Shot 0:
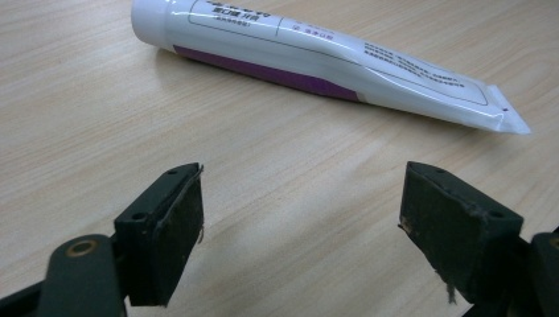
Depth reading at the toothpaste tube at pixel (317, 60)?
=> approximately 0.142 m
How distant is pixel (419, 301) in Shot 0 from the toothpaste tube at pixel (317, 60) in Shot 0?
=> approximately 0.115 m
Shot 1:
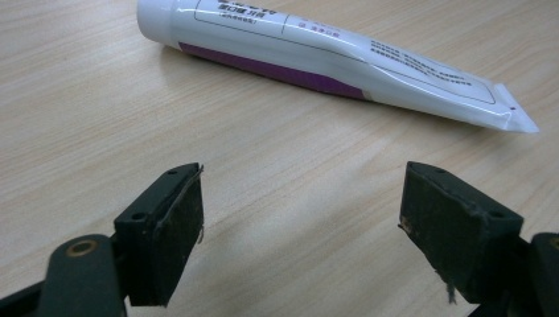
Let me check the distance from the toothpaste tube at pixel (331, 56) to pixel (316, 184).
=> approximately 0.063 m
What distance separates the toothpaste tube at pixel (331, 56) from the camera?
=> approximately 0.140 m
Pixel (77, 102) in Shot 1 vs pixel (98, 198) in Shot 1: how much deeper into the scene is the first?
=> approximately 0.023 m
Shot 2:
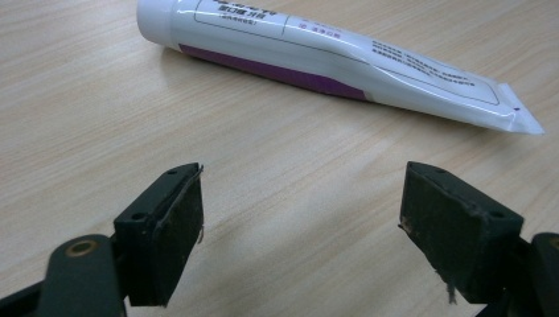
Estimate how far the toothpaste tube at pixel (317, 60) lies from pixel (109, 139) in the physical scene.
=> approximately 0.109 m
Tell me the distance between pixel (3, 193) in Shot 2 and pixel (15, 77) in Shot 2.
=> approximately 0.070 m
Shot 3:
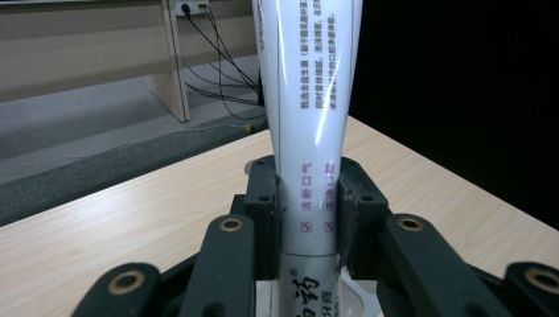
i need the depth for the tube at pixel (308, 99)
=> approximately 0.087 m
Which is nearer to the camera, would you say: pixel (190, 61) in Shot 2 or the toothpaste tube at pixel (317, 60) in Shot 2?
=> the toothpaste tube at pixel (317, 60) in Shot 2
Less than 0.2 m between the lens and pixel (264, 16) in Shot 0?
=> yes
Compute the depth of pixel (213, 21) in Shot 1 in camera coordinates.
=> approximately 0.142 m
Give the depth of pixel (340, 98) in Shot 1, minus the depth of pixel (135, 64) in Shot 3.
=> -1.225 m
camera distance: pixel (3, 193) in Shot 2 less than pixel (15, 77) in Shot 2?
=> yes
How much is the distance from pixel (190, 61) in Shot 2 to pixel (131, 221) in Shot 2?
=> approximately 0.126 m
